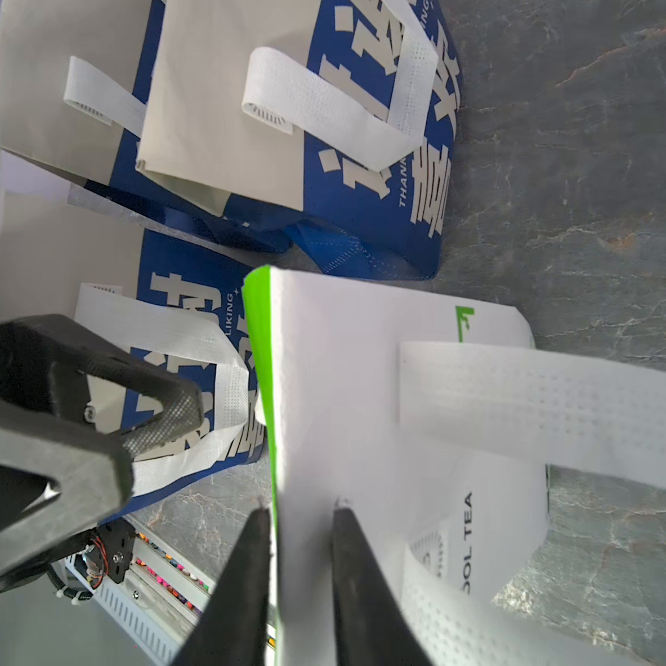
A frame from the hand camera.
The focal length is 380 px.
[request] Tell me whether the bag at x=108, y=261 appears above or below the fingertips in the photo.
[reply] The bag at x=108, y=261 appears above the fingertips in the photo.
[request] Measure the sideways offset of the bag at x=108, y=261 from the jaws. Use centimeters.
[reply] Roughly 12.3 cm to the left.
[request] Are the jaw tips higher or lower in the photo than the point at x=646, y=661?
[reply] In the photo, the jaw tips appear higher than the point at x=646, y=661.
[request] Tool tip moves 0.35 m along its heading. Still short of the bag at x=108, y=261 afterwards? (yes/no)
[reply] no
